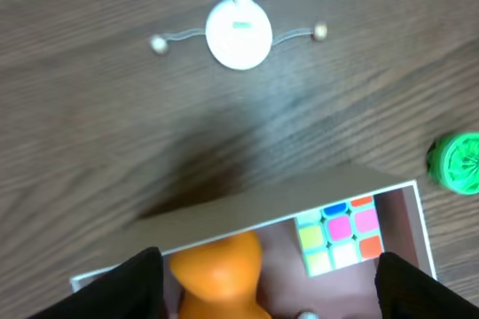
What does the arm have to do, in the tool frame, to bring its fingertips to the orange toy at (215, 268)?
1.4 in left, 2.8 in down and 2.5 in forward.
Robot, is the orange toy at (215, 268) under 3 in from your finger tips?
Nope.
